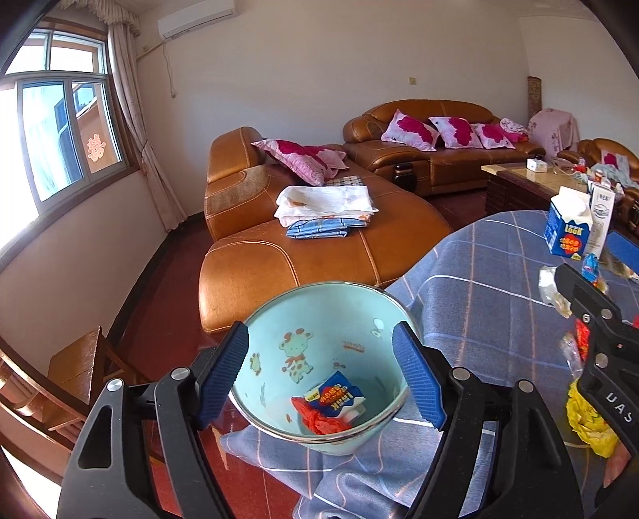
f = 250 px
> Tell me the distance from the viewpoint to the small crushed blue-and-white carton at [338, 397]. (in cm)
roughly 34.8 cm
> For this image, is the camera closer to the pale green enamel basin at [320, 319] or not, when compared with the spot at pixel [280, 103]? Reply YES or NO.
YES
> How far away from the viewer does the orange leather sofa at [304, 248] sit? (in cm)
roughly 84.7 cm
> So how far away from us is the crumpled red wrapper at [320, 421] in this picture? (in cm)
roughly 30.5 cm
